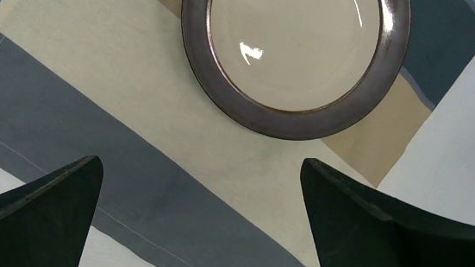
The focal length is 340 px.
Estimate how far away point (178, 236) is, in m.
0.338
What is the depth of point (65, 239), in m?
0.115
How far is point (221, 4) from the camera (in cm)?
30.9
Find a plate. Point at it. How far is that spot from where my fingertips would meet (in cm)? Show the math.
Where the fingertips would meet: at (201, 164), depth ~ 14.9 cm
Plate: at (296, 11), depth ~ 32.3 cm
Ahead = object depth - fingertip depth = 32.3 - 14.9 = 17.4 cm
Right of the fingertips ~ 8.6 cm
Down from the fingertips ~ -12.7 cm
Distance = sqrt(ahead**2 + right**2 + down**2) = sqrt(17.4**2 + 8.6**2 + (-12.7)**2) = 23.2 cm
